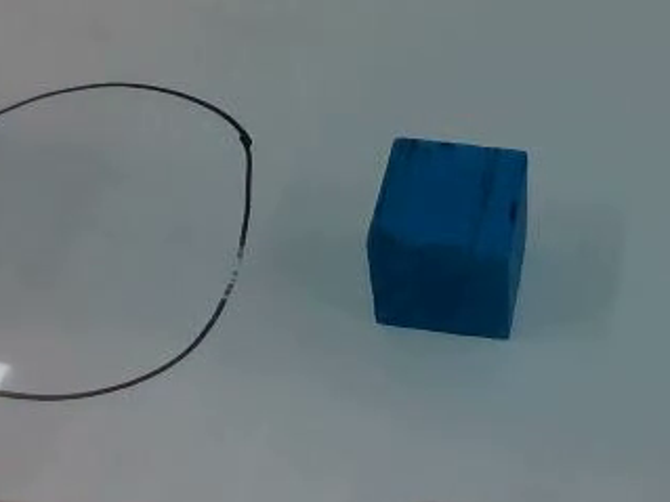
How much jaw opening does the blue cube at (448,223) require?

The estimated width of the blue cube at (448,223) is 2.1 inches.

